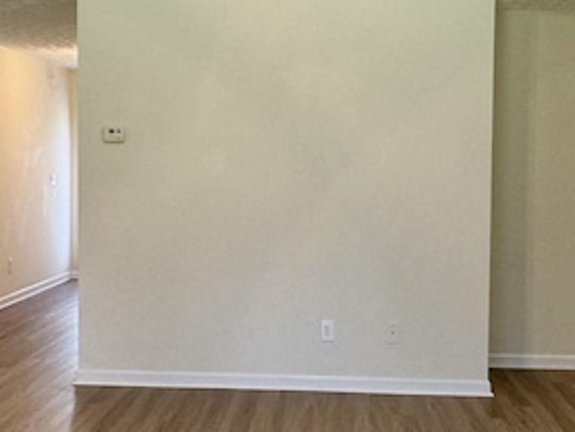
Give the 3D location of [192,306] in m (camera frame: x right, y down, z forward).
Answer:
(-0.58, 0.54, 4.16)

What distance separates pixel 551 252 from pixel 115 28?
317cm

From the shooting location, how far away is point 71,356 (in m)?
4.82

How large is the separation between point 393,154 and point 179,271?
1458mm

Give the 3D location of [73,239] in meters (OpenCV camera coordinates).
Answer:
(-2.60, 0.29, 8.36)

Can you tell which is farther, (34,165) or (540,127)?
(34,165)

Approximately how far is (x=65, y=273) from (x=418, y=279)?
5.24 m

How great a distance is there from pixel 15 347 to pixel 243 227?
7.03 ft

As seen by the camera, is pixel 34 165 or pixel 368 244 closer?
pixel 368 244

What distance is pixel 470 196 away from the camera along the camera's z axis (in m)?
4.00

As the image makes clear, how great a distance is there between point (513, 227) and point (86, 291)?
9.24 ft

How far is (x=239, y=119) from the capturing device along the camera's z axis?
4.06 metres

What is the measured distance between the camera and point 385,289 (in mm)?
4069

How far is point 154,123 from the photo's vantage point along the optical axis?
4.09 m

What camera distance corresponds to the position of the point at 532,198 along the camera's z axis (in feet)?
15.1

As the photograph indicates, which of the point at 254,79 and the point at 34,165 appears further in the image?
the point at 34,165

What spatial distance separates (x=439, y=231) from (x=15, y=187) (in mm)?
4417

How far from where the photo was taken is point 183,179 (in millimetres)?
4108

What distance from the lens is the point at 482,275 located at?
4.03 m

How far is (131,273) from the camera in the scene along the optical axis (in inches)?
164

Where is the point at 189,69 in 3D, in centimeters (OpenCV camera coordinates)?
(-58, -87, 406)
